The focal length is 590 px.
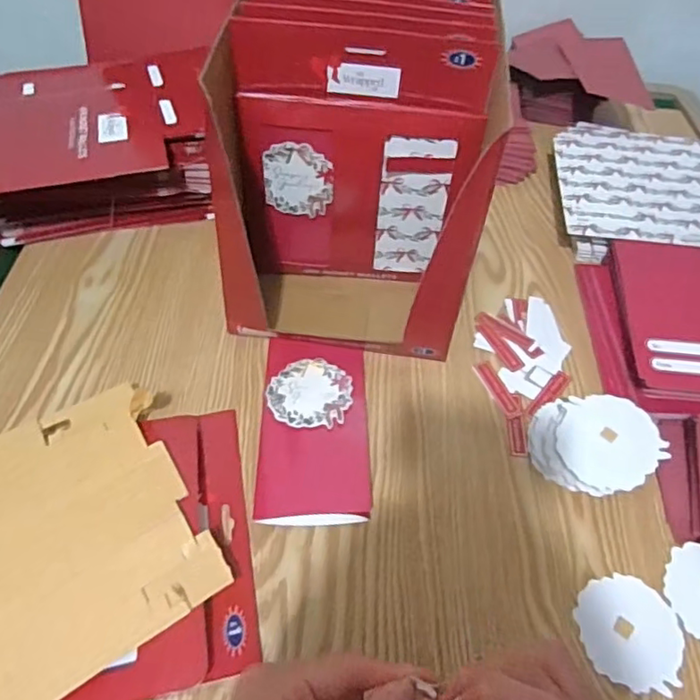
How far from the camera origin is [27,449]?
1.440ft

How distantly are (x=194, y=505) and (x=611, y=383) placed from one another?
0.352m

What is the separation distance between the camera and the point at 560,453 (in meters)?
0.444

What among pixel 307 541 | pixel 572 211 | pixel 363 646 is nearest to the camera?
pixel 363 646

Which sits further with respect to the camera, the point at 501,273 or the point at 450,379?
the point at 501,273

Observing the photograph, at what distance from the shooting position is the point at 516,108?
2.446 ft

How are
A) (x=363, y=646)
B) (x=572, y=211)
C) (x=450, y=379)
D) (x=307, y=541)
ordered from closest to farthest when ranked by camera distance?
(x=363, y=646) → (x=307, y=541) → (x=450, y=379) → (x=572, y=211)

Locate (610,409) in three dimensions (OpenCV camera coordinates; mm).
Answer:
(205, 46, 463)

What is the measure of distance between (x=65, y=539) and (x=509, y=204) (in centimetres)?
52.2

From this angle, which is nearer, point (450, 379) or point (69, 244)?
point (450, 379)

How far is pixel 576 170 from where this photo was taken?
0.618m

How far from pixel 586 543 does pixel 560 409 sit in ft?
0.337

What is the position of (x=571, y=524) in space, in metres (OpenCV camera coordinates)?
(0.164, 0.127, 0.439)

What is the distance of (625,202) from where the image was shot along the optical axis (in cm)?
59.2

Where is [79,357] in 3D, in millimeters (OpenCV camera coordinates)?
(-227, 5, 513)

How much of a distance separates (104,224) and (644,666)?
58.2 cm

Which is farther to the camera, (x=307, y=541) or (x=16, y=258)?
(x=16, y=258)

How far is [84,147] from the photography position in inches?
21.41

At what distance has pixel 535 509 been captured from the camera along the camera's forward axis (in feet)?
1.463

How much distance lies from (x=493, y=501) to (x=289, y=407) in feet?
0.564

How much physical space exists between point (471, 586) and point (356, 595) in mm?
78

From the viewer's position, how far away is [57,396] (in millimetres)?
488

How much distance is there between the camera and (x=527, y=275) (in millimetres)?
589
